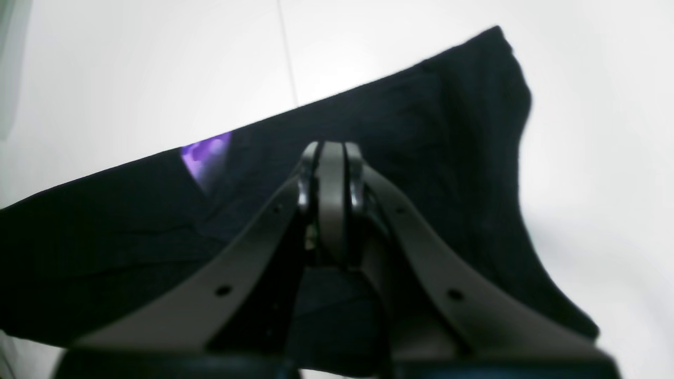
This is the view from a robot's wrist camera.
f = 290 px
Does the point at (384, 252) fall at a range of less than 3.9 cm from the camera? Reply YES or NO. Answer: NO.
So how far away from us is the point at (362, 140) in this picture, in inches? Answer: The camera is 8.2 in from the point at (362, 140).
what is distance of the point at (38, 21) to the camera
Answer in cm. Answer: It's roughly 39.2 cm from the lens.
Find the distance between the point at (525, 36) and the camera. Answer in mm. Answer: Roughly 175 mm.
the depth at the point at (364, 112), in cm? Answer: I'd say 20.8 cm.
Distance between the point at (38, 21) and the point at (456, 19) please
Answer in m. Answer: roughly 0.549 m
